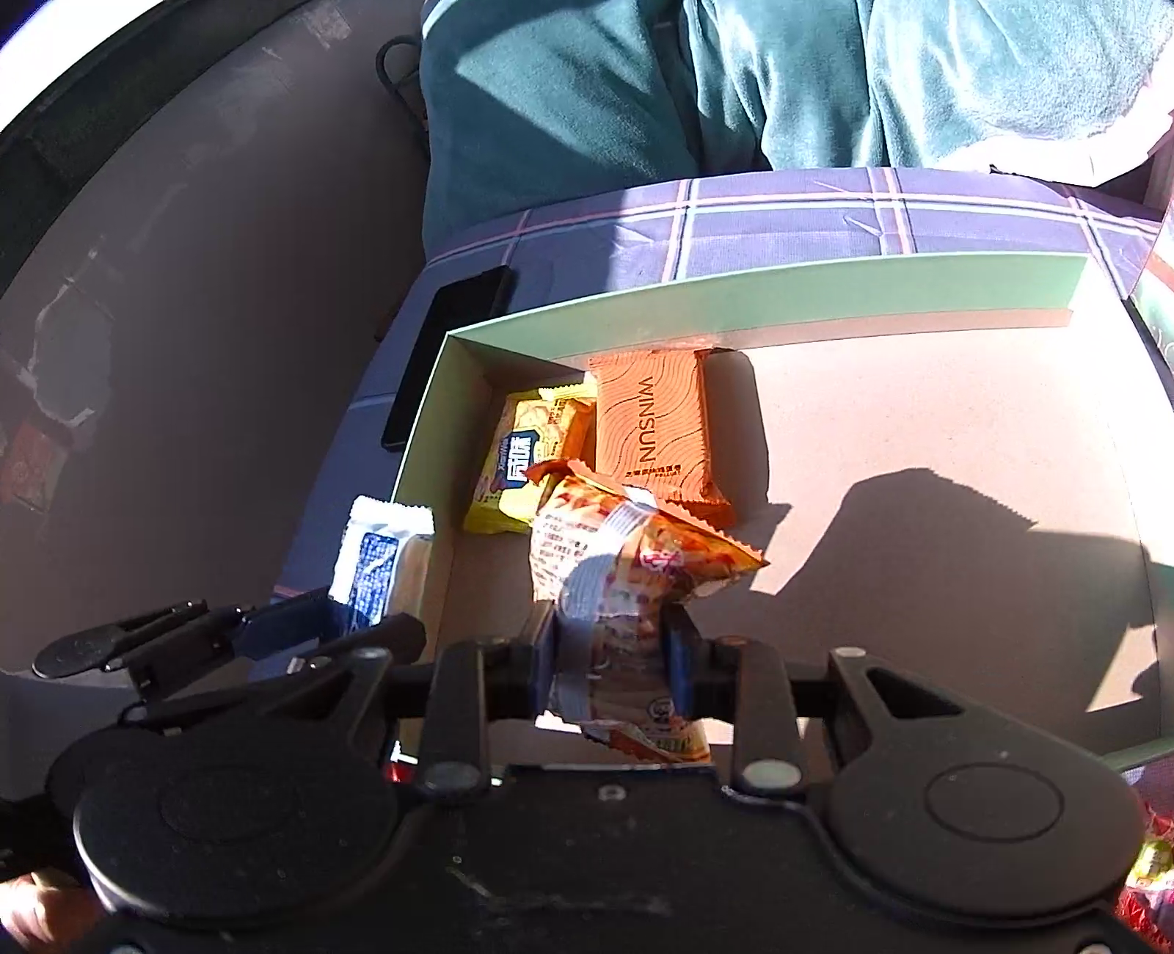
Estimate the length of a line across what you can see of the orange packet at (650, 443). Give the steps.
Real span ≈ 5.6 cm
Endpoints: (595, 452), (707, 434)
Span in the image = √((707 − 595)² + (452 − 434)²) = 113 px
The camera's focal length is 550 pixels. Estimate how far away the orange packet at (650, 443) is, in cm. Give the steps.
Depth = focal length × real span / span in the image = 550 × 5.6 / 113 = 27.3 cm
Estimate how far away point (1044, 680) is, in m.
0.169
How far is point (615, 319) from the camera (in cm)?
29.2
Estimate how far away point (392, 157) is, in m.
1.039
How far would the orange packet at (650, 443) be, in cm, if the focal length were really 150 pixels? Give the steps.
Depth = focal length × real span / span in the image = 150 × 5.6 / 113 = 7.4 cm
